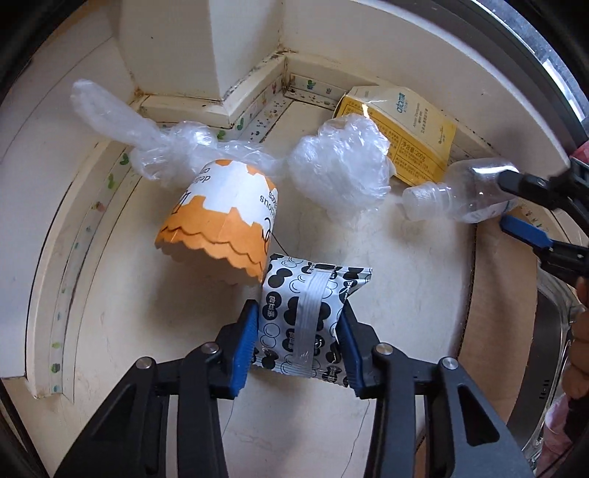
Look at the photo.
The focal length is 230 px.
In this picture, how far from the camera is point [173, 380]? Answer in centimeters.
approximately 6.3 cm

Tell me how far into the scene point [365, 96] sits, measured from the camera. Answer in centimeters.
approximately 14.4 cm

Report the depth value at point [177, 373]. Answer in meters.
approximately 0.067 m

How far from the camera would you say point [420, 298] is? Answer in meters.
approximately 0.146 m

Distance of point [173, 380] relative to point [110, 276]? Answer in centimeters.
approximately 11.6 cm

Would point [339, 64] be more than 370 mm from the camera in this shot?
no

